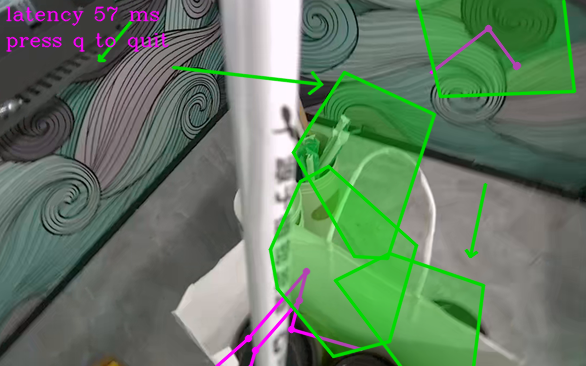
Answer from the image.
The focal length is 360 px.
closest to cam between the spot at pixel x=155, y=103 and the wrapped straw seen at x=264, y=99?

The wrapped straw seen at x=264, y=99 is nearer.

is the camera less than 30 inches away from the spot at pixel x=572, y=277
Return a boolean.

true

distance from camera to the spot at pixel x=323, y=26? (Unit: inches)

It's about 27.9 inches away.

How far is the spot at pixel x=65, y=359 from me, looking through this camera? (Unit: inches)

The camera is 21.3 inches from the spot at pixel x=65, y=359.

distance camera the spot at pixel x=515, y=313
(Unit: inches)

About 20.6 inches from the camera.

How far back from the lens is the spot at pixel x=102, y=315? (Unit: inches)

It's 22.7 inches away.

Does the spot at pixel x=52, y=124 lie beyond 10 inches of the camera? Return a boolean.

true

